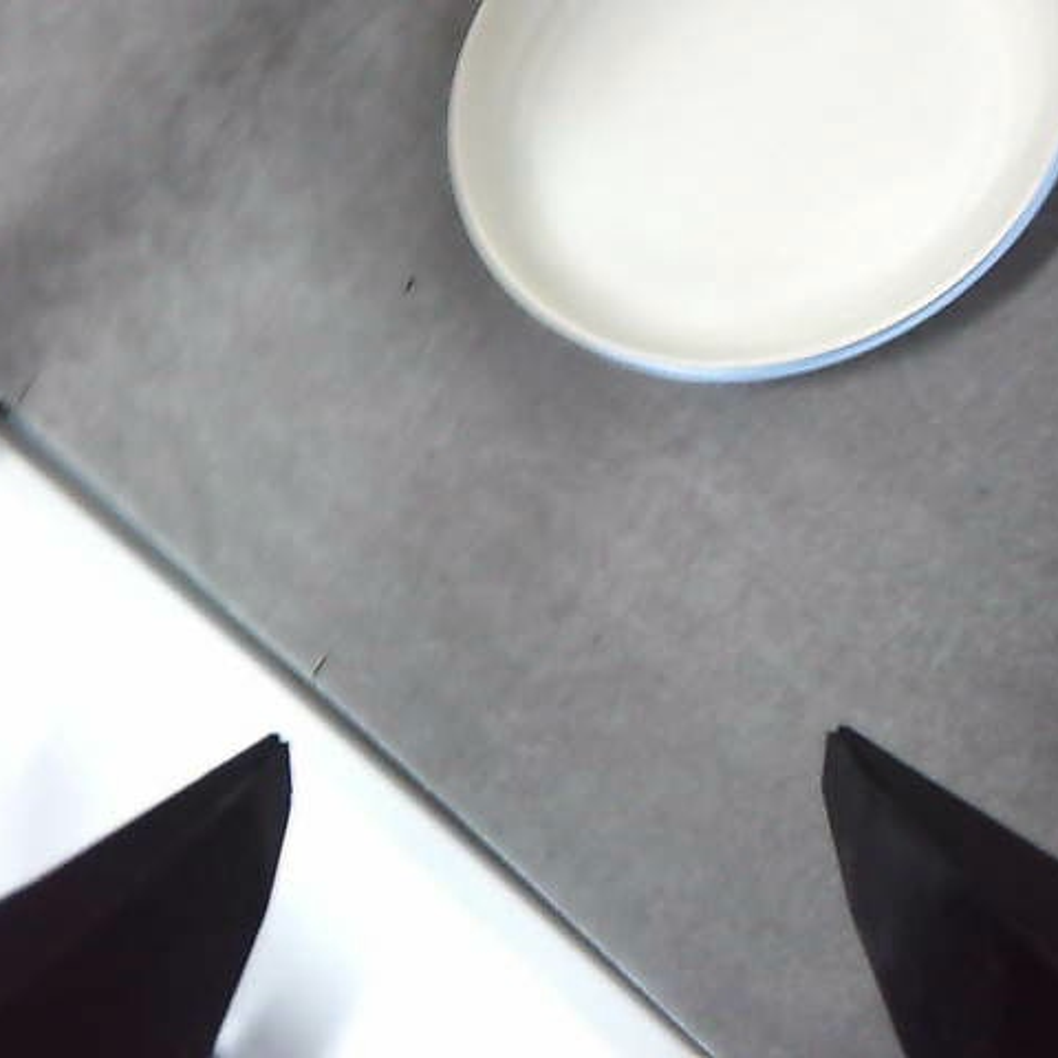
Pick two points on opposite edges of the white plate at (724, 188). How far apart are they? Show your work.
True span ~ 19.6 cm
Edge pixels: (455, 190), (1048, 190)
Span in the image = 1048 - 455 = 593 px
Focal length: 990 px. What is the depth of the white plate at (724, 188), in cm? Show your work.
Depth = focal length * true span / span in the image = 990 * 19.6 / 593 = 32.7 cm
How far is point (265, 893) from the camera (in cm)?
11.3
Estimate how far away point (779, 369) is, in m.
0.314
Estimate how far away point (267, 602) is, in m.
0.397
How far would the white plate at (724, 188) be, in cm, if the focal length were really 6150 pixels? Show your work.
Depth = focal length * true span / span in the image = 6150 * 19.6 / 593 = 203.3 cm
